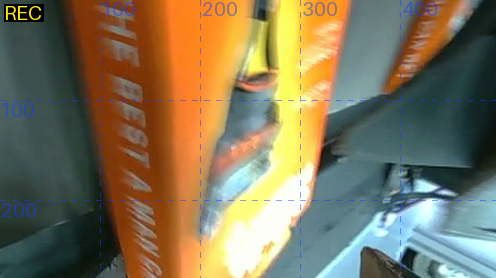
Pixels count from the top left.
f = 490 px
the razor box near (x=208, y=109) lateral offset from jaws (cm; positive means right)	-0.8
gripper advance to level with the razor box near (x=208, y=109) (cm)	0.9
